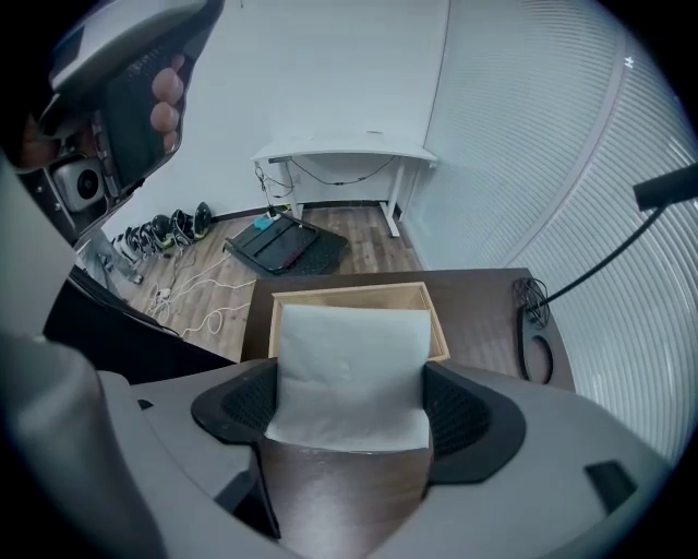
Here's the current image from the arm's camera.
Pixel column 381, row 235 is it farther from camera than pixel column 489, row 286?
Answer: yes
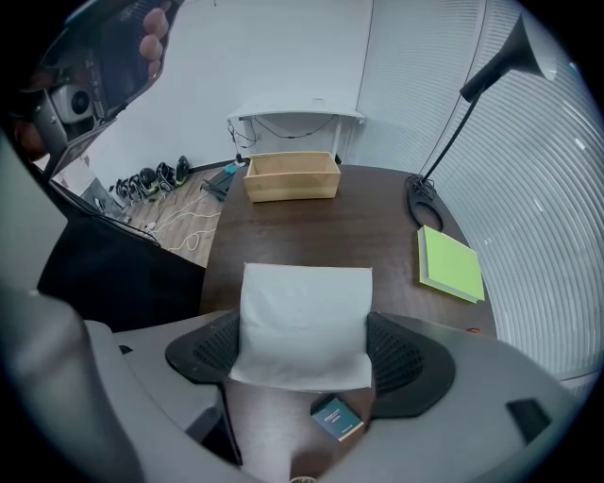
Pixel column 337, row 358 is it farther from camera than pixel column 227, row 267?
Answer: no
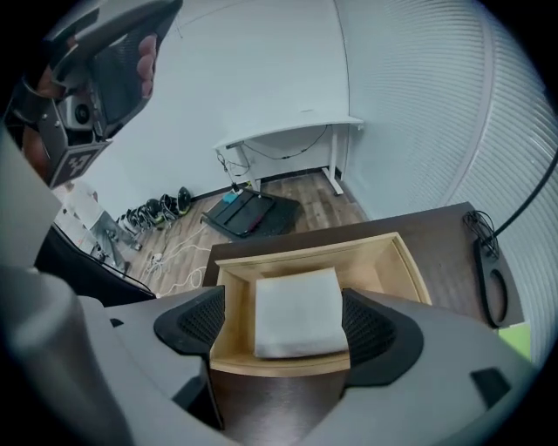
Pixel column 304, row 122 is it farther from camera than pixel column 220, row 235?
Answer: no
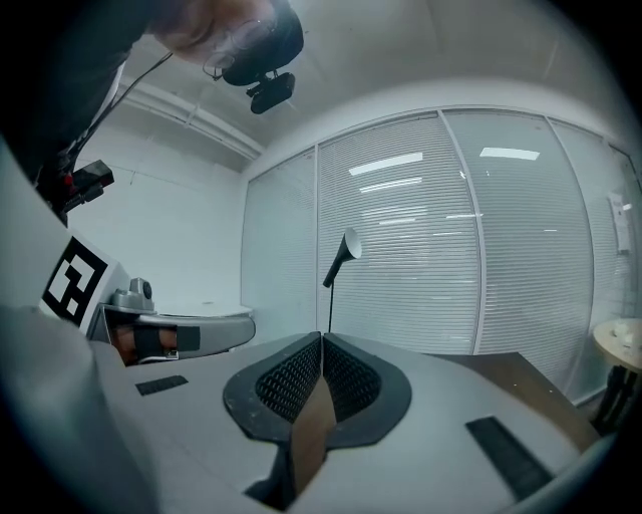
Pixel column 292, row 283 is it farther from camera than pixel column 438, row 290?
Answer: yes
